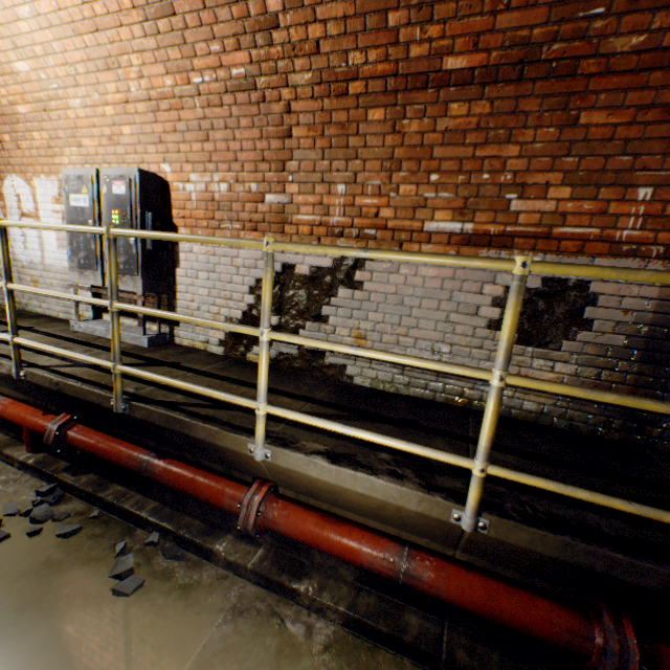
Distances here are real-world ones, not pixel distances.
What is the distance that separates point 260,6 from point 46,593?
14.1 feet

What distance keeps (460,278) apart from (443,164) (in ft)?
3.00

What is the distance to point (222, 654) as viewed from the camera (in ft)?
6.02

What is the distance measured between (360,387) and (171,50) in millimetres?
3523

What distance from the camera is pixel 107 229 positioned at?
2.24 metres

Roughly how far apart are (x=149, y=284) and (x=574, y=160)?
413cm

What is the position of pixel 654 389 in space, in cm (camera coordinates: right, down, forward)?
(236, 41, 247)

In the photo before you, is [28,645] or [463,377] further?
[463,377]

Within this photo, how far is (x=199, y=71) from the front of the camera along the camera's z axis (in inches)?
120

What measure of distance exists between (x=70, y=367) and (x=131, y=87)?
2834 mm

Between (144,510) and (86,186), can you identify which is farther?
(86,186)

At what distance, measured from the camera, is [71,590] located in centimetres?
209

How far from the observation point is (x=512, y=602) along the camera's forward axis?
1.74 meters

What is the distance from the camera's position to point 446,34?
2.30m

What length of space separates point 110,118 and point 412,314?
12.8ft

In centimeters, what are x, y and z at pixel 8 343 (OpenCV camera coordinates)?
(-345, 9, 354)

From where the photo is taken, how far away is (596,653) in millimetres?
1584

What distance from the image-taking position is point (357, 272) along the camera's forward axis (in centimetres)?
310

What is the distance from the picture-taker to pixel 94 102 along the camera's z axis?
3.62 metres

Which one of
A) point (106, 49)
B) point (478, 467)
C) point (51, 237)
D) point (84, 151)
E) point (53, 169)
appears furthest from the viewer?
point (51, 237)

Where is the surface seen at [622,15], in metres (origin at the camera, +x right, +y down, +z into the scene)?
(1.69, -1.89, 1.98)

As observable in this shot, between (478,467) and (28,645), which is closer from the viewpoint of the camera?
(478,467)

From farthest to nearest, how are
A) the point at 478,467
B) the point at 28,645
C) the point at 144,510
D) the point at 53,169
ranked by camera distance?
the point at 53,169 > the point at 144,510 > the point at 28,645 > the point at 478,467
